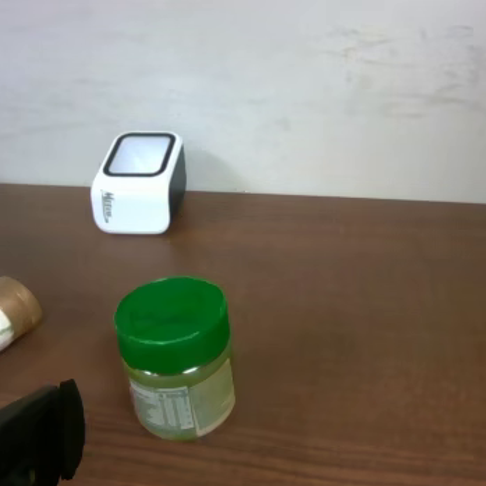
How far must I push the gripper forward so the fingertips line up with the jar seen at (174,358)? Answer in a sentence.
The remaining forward travel before the fingers are even with the jar seen at (174,358) is 13 centimeters.

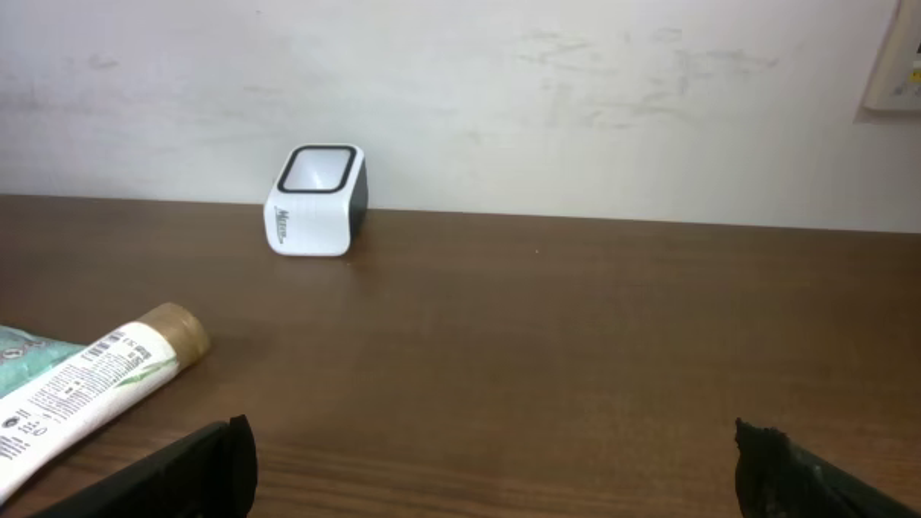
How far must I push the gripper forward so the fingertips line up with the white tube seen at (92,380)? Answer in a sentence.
The remaining forward travel before the fingers are even with the white tube seen at (92,380) is 18 centimeters.

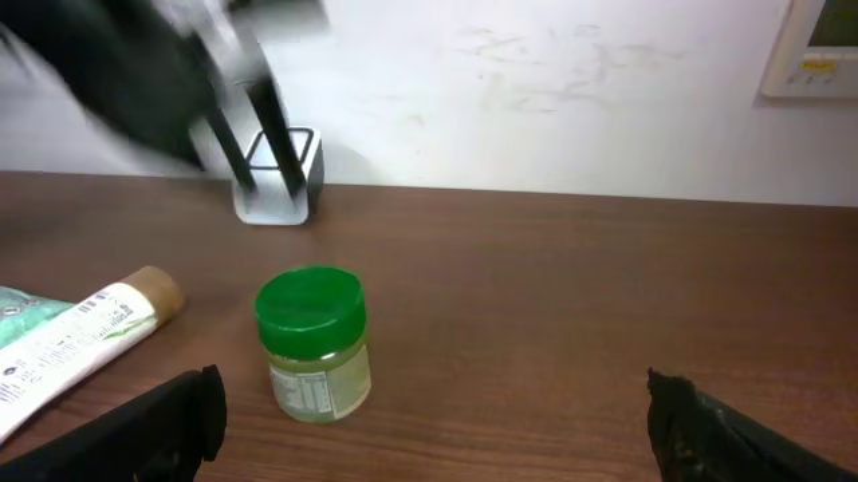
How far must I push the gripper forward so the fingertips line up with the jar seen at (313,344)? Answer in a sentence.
The remaining forward travel before the fingers are even with the jar seen at (313,344) is 13 centimeters.

